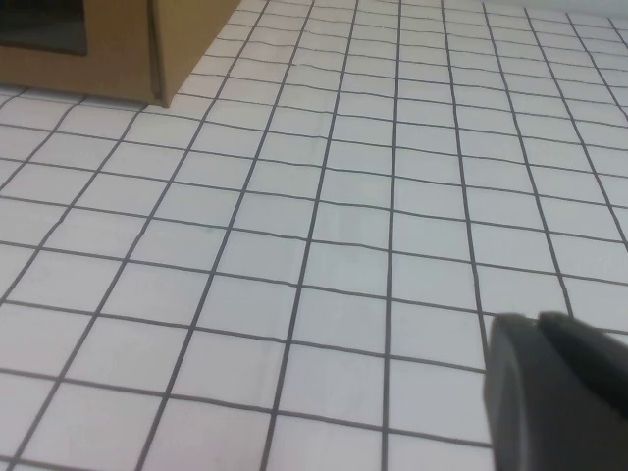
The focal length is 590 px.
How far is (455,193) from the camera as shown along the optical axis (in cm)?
38.7

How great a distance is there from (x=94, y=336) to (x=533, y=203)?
0.275 m

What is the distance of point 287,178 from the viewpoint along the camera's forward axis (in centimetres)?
38.9

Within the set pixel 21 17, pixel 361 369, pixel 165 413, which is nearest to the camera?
pixel 165 413

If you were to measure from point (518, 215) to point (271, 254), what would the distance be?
6.30 inches

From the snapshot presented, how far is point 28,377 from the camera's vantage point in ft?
0.855

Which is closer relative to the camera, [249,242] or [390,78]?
[249,242]

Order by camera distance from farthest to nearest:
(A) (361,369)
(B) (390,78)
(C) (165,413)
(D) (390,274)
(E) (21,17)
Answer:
1. (B) (390,78)
2. (E) (21,17)
3. (D) (390,274)
4. (A) (361,369)
5. (C) (165,413)

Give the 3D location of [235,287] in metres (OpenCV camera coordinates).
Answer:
(-0.037, 0.024, 0.309)

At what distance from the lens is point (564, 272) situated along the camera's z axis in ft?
1.098

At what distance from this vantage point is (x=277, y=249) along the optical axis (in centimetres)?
33.4

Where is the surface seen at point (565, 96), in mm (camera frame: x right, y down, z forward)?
(220, -123, 507)

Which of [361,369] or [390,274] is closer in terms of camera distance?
[361,369]

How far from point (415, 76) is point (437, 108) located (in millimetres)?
59

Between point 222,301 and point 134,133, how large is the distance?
6.93 inches

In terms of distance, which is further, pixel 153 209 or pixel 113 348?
pixel 153 209

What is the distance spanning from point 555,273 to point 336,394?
0.153 meters

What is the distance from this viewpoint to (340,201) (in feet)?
1.221

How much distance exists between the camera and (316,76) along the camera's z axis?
1.667ft

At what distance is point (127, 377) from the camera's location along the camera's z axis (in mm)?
263

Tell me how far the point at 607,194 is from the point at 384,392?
0.767 ft

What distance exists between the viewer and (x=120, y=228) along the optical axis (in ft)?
1.117

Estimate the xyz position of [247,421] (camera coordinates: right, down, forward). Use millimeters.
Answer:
(-25, 76, 250)
